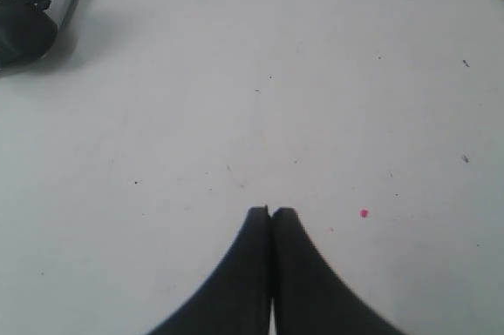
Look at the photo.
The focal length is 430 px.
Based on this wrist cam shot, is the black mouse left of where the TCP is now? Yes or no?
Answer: Yes.
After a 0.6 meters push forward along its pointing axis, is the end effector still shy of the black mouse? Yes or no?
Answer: No.
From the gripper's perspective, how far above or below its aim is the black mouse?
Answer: Looks like 0.012 meters up.
